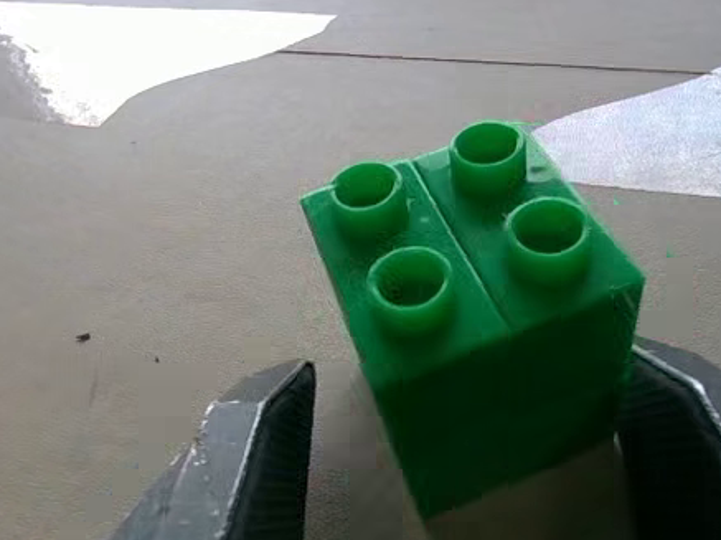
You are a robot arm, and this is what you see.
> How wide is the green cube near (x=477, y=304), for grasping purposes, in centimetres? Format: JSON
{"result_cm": 3.4}
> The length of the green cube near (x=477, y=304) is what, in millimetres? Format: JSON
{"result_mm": 50}
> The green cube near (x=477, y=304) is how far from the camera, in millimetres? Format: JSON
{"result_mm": 79}
